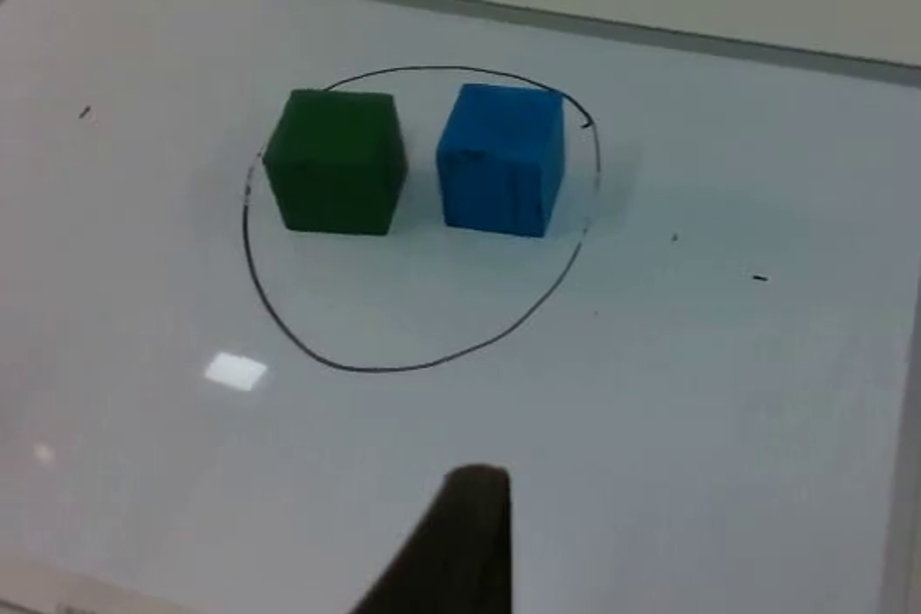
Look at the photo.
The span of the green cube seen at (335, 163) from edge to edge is 6.9 centimetres.
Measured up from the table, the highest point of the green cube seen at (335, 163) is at 5.4 centimetres.
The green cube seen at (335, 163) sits 47.8 centimetres from the camera.
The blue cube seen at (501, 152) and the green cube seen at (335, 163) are 7.5 centimetres apart.
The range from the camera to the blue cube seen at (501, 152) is 47.6 centimetres.
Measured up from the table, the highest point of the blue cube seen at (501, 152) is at 5.4 centimetres.
